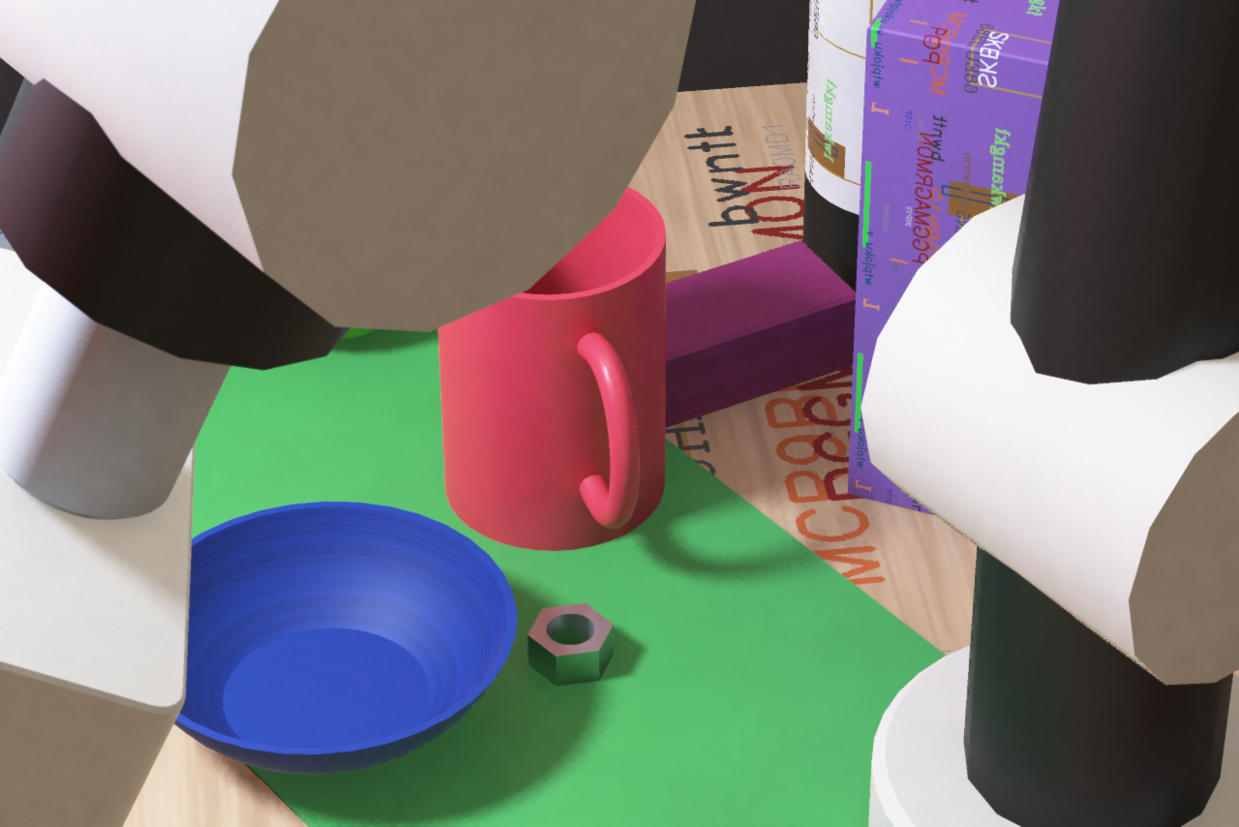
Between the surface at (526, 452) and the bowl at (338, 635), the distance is 0.1 metres.
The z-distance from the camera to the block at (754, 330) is 1.3 metres.
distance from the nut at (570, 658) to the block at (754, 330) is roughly 0.2 metres
